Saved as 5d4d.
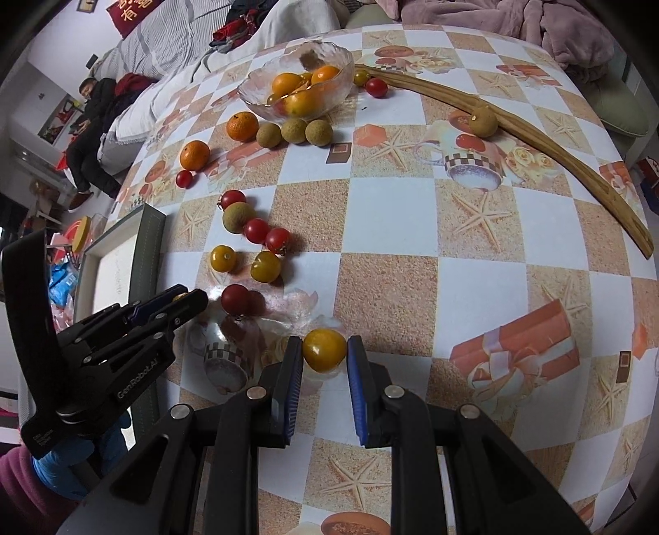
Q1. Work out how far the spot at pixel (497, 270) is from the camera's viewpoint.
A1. The camera is 5.4 inches from the spot at pixel (497, 270).

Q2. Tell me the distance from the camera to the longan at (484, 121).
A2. Roughly 5.6 inches from the viewpoint.

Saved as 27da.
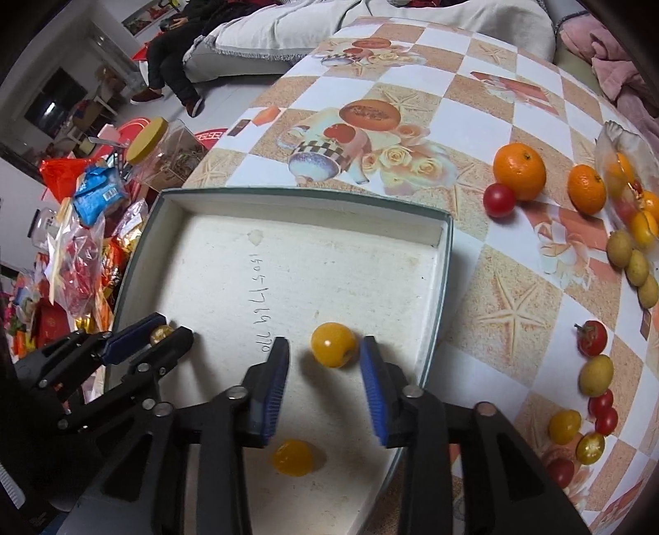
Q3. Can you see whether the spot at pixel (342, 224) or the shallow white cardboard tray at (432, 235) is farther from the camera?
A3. The farther one is the spot at pixel (342, 224).

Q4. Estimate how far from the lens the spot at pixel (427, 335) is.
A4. It's about 4.1 inches away.

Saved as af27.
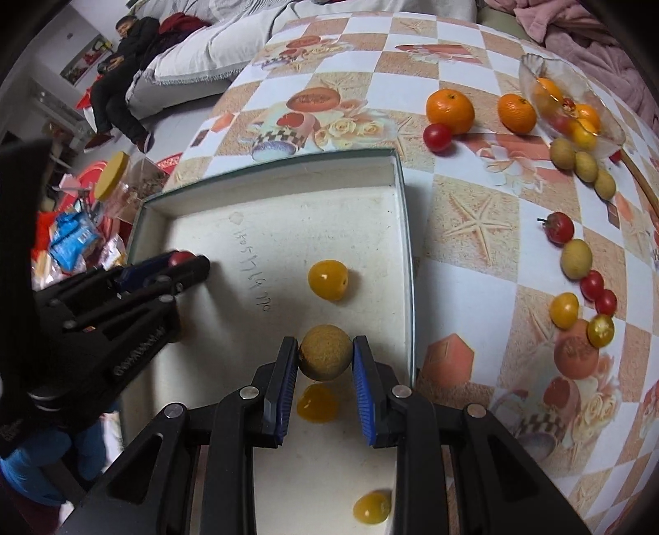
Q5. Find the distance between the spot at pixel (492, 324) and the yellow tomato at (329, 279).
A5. ~3.9 inches

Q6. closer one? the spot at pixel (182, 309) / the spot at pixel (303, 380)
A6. Going with the spot at pixel (303, 380).

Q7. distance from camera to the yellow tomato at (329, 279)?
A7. 5.1 inches.

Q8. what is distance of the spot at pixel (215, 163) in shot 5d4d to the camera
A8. Around 9.9 inches.

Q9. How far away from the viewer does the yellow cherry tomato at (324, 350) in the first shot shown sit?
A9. It's 4.3 inches away.

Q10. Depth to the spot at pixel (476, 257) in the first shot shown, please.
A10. 5.6 inches from the camera.

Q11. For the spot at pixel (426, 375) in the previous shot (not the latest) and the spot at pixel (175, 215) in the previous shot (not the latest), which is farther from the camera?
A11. The spot at pixel (175, 215) in the previous shot (not the latest) is further away.

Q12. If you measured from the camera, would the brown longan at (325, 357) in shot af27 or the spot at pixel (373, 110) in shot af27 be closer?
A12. That's the brown longan at (325, 357) in shot af27.

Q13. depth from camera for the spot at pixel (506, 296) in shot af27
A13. The depth is 4.8 inches.

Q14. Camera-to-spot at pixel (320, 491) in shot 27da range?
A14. Roughly 4.3 inches from the viewpoint.

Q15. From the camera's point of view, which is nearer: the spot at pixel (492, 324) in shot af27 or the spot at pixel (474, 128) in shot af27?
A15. I'd say the spot at pixel (492, 324) in shot af27.

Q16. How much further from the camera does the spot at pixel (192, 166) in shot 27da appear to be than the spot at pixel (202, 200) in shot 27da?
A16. 10.1 inches, approximately.

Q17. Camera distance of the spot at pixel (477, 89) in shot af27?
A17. Maybe 6.2 inches.

